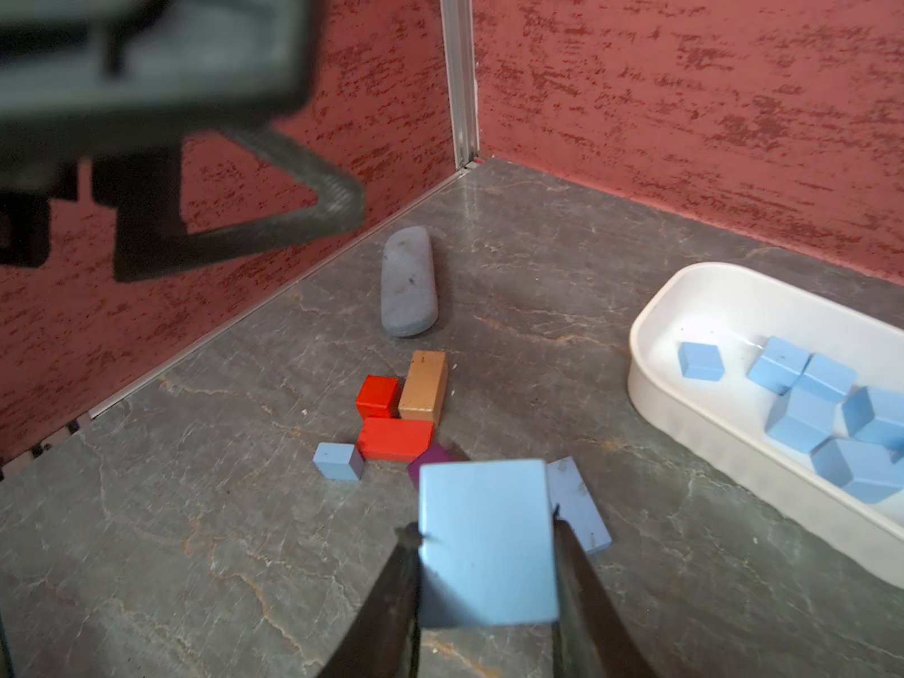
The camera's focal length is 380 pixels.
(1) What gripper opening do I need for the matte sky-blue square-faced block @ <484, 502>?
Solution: 2.8 centimetres.
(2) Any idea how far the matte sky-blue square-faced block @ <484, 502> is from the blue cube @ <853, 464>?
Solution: 31.2 centimetres.
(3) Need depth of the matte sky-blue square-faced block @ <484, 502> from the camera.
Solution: 8.4 centimetres.
